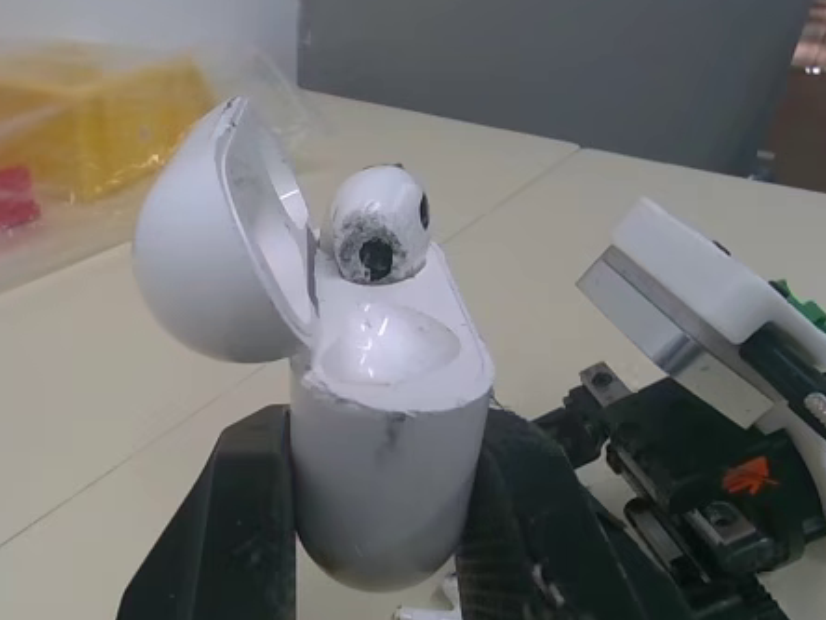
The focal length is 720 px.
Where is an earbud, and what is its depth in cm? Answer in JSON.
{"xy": [378, 209], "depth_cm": 7.7}
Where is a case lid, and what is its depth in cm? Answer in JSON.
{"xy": [226, 241], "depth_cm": 6.6}
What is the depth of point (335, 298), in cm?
7.6
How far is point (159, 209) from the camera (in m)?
0.068
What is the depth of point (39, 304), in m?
0.361
